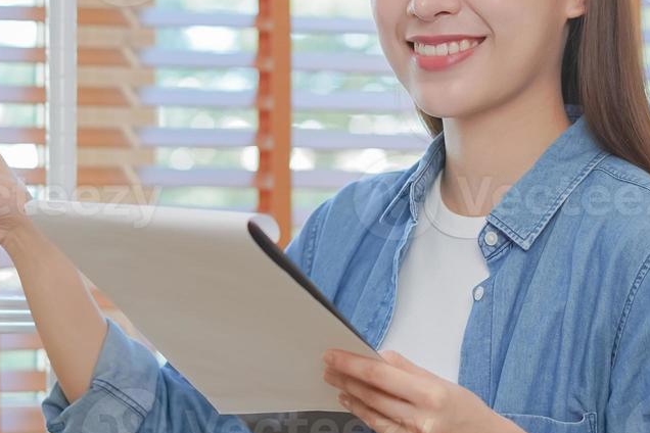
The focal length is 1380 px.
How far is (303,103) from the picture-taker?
7.95 ft

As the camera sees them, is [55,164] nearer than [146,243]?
No

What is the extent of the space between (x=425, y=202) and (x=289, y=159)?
100cm

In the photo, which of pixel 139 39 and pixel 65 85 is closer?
pixel 65 85

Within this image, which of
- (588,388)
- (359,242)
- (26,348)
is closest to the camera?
(588,388)

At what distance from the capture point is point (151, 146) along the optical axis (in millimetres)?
2318

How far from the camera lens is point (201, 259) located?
0.93 meters

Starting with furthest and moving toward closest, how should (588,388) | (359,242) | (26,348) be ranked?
1. (26,348)
2. (359,242)
3. (588,388)

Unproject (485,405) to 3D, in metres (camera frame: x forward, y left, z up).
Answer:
(1.10, -0.13, -0.15)

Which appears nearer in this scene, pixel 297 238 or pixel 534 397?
pixel 534 397

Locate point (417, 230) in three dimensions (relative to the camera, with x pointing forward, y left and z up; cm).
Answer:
(135, -9, -1)

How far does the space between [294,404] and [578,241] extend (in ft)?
0.98

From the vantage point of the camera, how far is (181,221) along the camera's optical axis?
2.92 ft

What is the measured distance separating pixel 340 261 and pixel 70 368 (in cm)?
29

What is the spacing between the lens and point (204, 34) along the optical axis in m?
2.37

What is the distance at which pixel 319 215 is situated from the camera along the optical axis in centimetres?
146

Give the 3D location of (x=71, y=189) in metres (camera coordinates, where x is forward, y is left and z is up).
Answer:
(1.58, 0.29, 0.03)

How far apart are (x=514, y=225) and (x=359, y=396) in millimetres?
286

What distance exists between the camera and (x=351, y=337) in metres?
0.96

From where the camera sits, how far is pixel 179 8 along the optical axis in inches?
92.5

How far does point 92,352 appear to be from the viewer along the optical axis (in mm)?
1333

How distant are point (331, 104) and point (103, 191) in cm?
44

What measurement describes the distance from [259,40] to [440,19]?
1171mm
